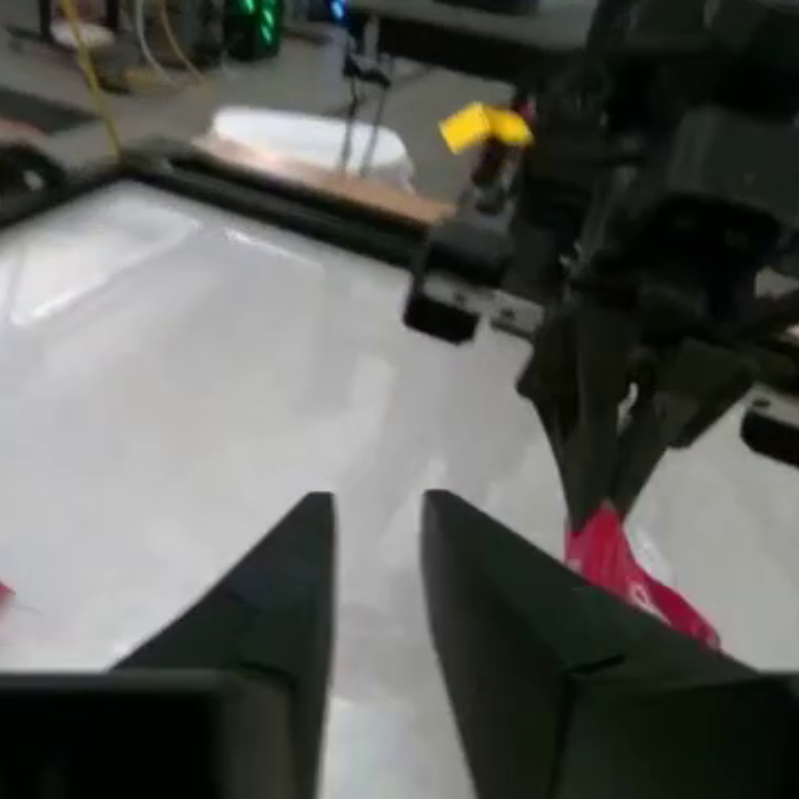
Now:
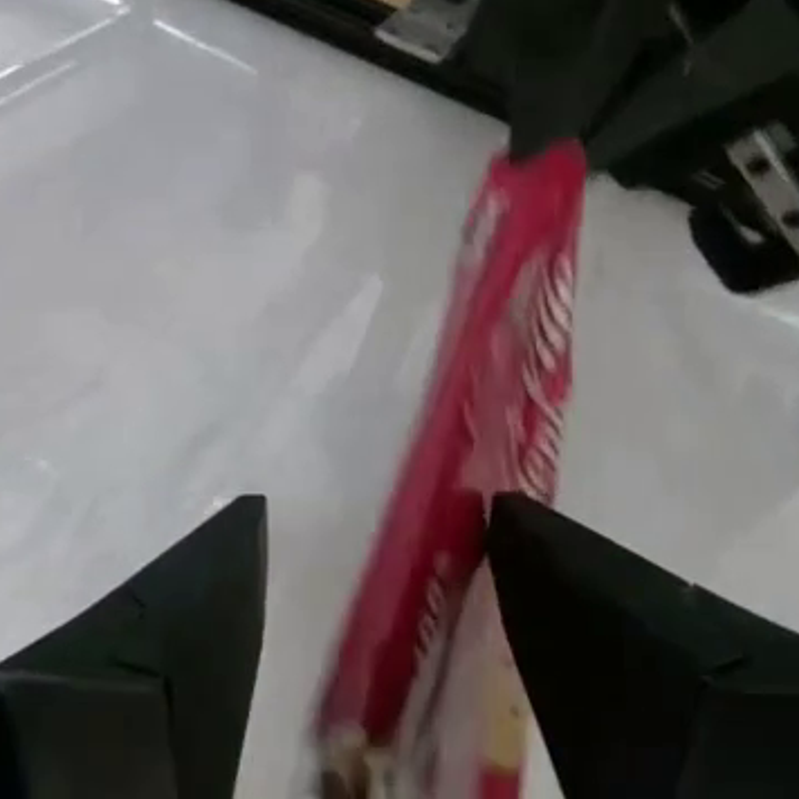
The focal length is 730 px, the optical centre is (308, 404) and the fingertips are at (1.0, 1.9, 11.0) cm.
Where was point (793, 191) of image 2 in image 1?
[798, 410]
